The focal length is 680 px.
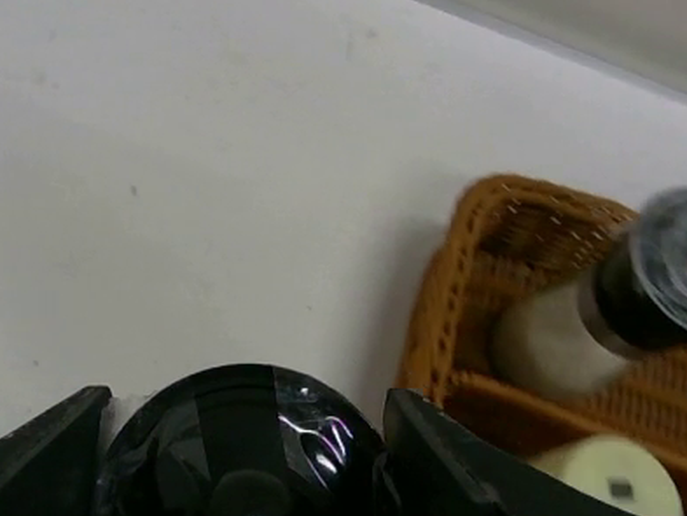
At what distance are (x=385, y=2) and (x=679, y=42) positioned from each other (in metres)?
0.214

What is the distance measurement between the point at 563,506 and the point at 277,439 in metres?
0.048

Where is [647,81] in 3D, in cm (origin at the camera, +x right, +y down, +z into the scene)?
(21.9, -12.6, 53.3)

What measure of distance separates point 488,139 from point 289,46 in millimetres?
144

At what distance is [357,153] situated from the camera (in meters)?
0.435

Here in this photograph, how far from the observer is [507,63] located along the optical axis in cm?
50.3

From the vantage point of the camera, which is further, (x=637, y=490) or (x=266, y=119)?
(x=266, y=119)

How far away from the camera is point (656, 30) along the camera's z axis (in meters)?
0.527

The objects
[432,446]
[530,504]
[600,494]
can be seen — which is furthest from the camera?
[600,494]

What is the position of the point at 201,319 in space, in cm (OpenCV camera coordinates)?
(-7.6, 3.3, 35.8)

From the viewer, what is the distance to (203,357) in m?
0.348

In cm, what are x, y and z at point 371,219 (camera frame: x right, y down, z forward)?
(1.6, -2.2, 41.4)

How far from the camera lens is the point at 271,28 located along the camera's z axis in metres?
0.465

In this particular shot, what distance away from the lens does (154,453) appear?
109mm

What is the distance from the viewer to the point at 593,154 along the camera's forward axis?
0.483 meters

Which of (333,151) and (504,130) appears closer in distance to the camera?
(333,151)

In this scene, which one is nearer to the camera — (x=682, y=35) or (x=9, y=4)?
(x=9, y=4)

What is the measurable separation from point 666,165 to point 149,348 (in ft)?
1.214

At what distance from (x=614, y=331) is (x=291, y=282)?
6.57 inches

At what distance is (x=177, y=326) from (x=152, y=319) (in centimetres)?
1.3

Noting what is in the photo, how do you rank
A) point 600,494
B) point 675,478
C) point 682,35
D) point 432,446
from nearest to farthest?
1. point 432,446
2. point 600,494
3. point 675,478
4. point 682,35

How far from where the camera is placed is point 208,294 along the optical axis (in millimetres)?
366

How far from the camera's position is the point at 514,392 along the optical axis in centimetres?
31.4
